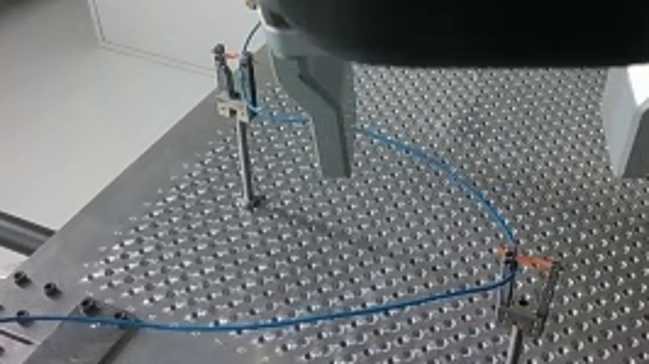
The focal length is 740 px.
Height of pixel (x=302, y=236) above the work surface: 0.0 centimetres
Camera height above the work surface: 49.3 centimetres
